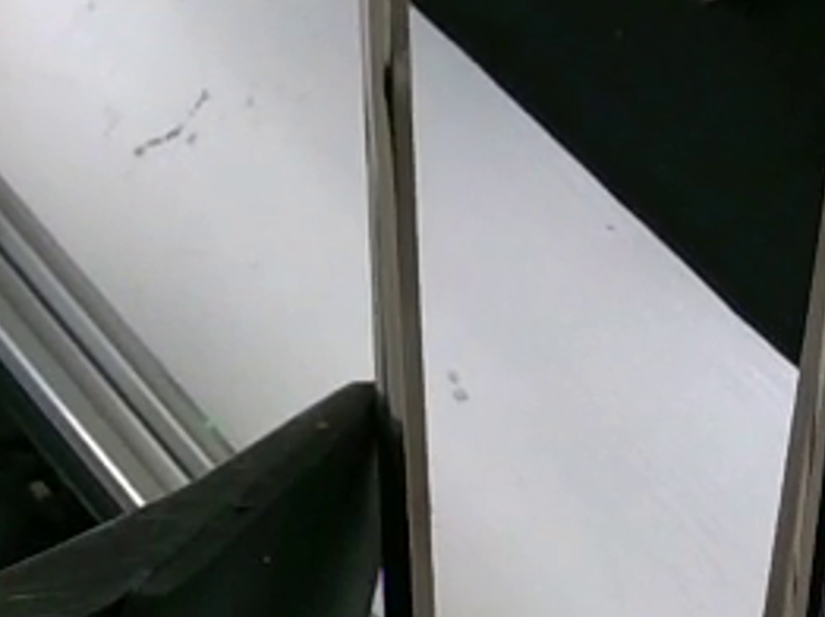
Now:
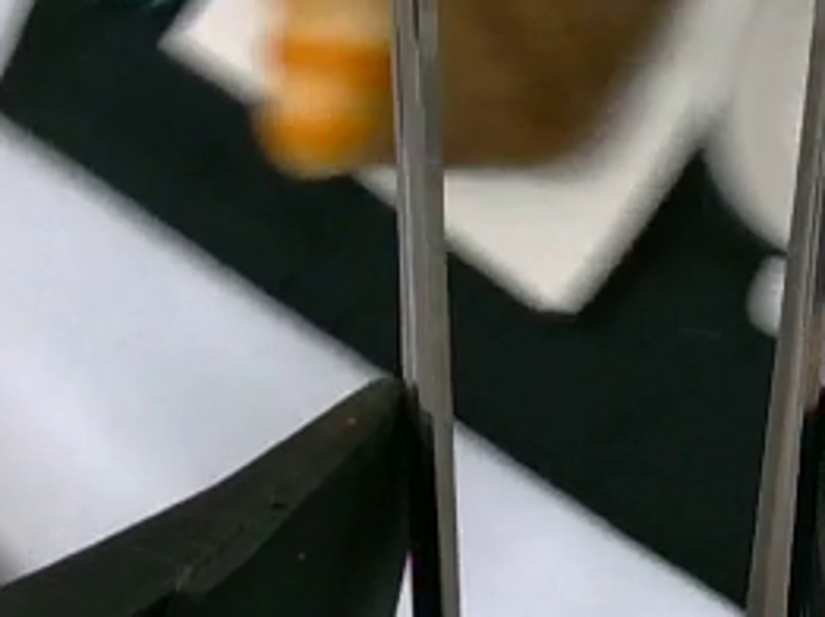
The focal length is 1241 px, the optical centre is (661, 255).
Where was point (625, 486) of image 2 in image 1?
[768, 250]
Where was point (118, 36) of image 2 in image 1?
out of view
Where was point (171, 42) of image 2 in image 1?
out of view
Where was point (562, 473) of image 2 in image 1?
[678, 210]
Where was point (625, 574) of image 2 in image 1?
[747, 356]
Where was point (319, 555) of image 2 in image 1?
on the gripper
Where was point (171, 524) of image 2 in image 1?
on the gripper
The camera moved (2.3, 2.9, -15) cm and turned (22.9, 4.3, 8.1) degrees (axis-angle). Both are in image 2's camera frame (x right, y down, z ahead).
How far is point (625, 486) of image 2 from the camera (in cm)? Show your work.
Same point in image 1: (768, 250)
Lens distortion: small
Without the rotation = (768, 250) rotated by (-22.9, -4.3, -8.1) degrees = (714, 761)
Parallax in y = 761 - 486 = 275 px
Pixels from centre = 761 - 255 = 506 px
Depth = (focal length * move down - pixels from centre * move ahead) / parallax = (1241 * 2.9 - 506 * (-15)) / 275 = (3598.9 - (-7590)) / 275 = 11188.9 / 275 = 40.7 cm
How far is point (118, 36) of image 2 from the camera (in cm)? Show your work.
Same point in image 1: out of view, so can't triangulate
Depth by eye ≈ 51.9 cm
